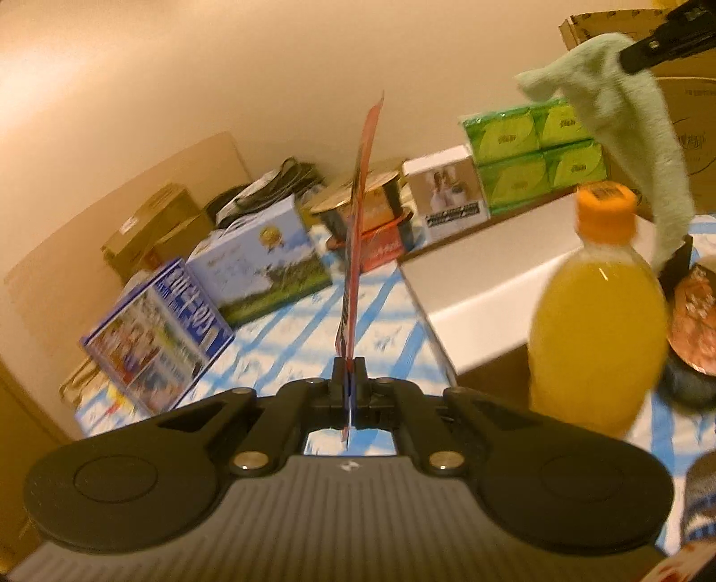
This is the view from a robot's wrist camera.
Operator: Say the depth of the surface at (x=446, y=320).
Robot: About 49.7 cm.
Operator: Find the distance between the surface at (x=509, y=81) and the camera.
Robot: The surface at (x=509, y=81) sits about 89.0 cm away.
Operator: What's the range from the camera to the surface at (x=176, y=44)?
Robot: Its depth is about 133.2 cm.
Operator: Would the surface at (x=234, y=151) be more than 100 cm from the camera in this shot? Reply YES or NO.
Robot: YES.
